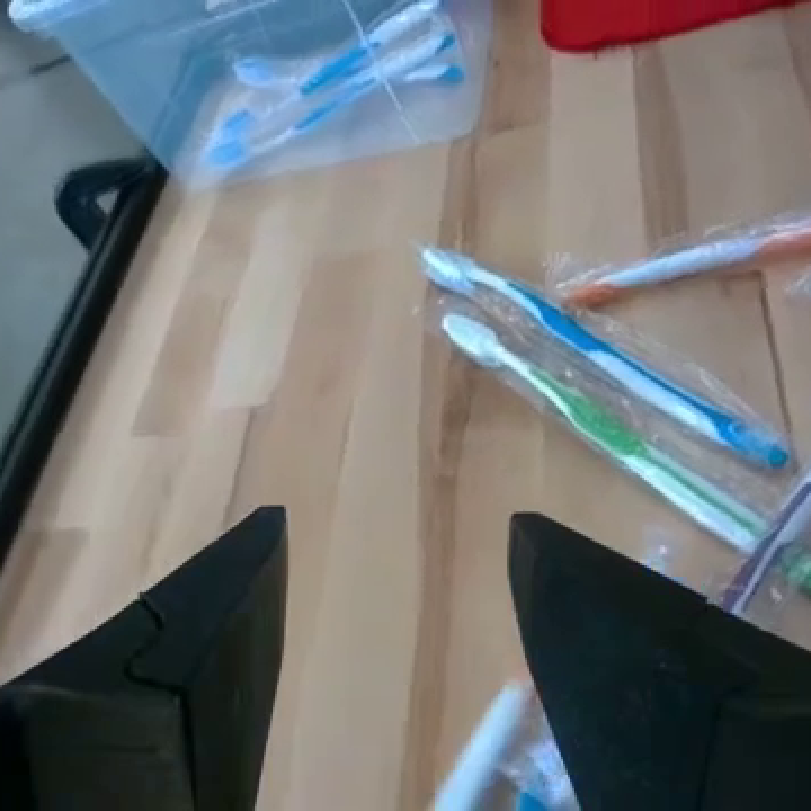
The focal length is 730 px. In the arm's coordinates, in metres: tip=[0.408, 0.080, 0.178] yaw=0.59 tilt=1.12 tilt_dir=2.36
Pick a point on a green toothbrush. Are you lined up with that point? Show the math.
Green toothbrush: at (724, 517)
Going straight down, the gripper lands at: (569, 804)
Offset right in the picture ~ 0.069 m
Offset up in the picture ~ 0.079 m
Picture right, in the arm's axes = (cos(yaw), sin(yaw)) = (cos(0.59), sin(0.59)) = (0.831, 0.556)
Picture up, in the arm's axes = (-sin(yaw), cos(yaw)) = (-0.556, 0.831)
Move = offset right * picture right + offset up * picture up = 0.069 * (0.831, 0.556) + 0.079 * (-0.556, 0.831) = (0.013, 0.104) m
Goal = tip + move = (0.408, 0.080) + (0.013, 0.104) = (0.421, 0.184) m
Distance to move = sqrt(0.013**2 + 0.104**2) = 0.105 m
Lined up (within 0.02 m)? 0.105 >= 0.02, so no
